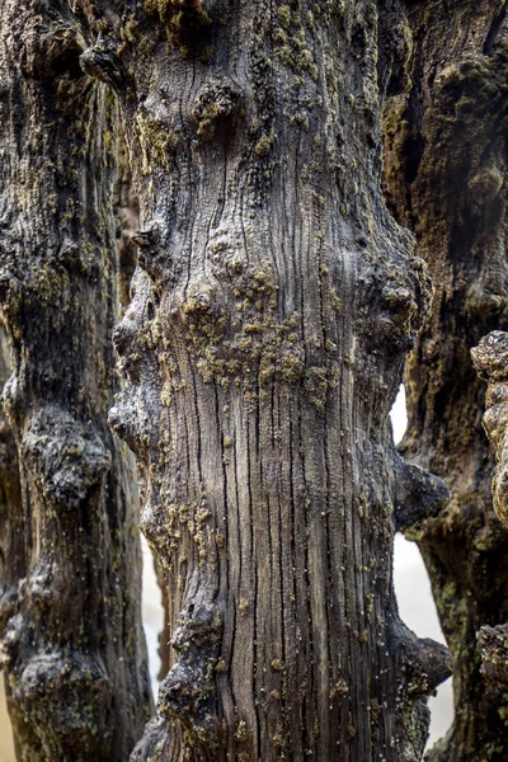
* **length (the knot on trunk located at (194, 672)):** 16 cm
